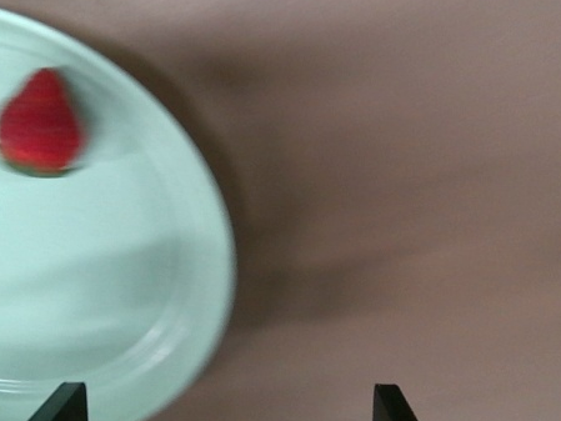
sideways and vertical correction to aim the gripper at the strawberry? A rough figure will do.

Left by 3 inches and up by 3 inches.

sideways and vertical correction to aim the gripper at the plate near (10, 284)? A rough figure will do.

Left by 4 inches and up by 1 inch.

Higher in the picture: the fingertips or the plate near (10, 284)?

The plate near (10, 284) is higher in the picture.

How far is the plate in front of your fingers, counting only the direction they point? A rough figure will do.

Approx. 2 inches.

